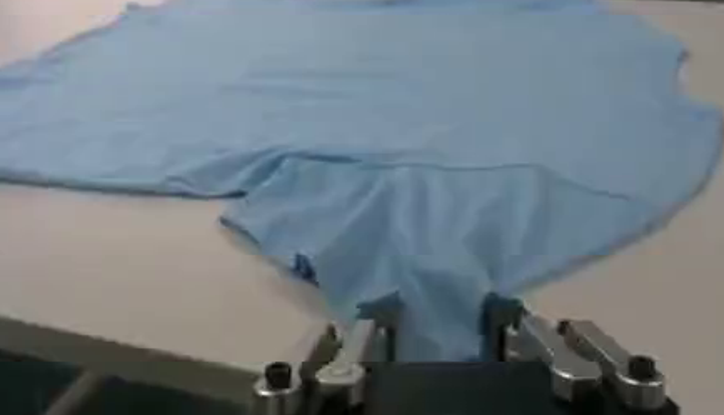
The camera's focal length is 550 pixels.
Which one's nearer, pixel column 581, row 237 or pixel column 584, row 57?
pixel column 581, row 237
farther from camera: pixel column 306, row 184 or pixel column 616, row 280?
pixel column 306, row 184
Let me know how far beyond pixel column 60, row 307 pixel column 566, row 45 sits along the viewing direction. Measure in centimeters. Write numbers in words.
nineteen centimetres
